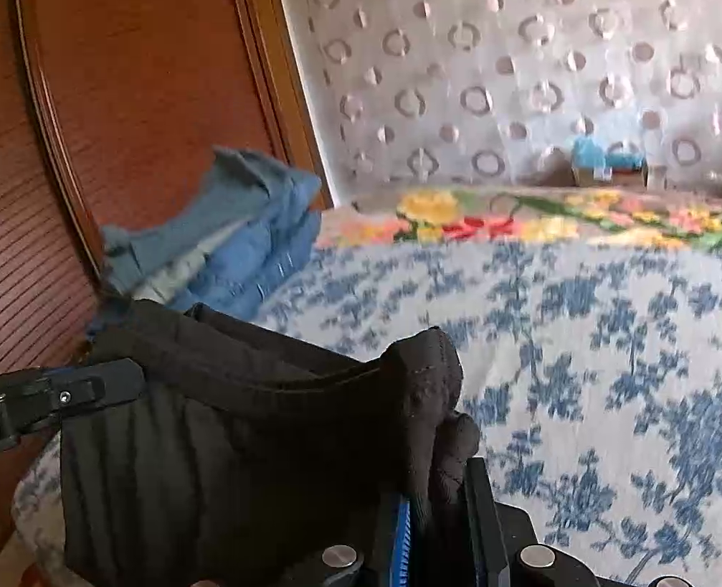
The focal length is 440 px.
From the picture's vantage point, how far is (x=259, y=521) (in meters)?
0.147

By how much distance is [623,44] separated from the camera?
150.8 cm

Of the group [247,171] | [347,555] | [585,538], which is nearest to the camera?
[347,555]

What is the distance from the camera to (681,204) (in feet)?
3.622

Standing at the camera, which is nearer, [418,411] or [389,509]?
[389,509]

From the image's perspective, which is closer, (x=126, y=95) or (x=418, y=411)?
(x=418, y=411)

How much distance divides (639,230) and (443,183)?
4.343 feet

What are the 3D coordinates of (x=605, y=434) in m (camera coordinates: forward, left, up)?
(0.252, -0.160, -0.090)

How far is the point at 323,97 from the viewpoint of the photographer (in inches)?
90.44

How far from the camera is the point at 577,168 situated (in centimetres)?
179.0

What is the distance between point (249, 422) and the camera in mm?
159

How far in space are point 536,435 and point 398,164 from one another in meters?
2.204

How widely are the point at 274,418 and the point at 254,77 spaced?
4.370 ft

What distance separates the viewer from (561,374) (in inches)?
12.31

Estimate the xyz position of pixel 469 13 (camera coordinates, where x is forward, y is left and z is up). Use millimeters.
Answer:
(1735, -423, 1317)

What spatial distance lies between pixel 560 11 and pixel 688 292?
1826 millimetres

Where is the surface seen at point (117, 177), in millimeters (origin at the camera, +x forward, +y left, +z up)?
(887, 556, 279)

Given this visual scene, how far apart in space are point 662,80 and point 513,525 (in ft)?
7.100

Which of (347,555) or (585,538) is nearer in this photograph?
(347,555)

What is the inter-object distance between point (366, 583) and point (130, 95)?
1.130m

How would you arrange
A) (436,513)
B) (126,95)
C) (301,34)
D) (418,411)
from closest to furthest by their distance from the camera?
(436,513), (418,411), (126,95), (301,34)

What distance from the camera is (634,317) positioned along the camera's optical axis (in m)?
0.343

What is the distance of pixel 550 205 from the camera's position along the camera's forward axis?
1.281 metres
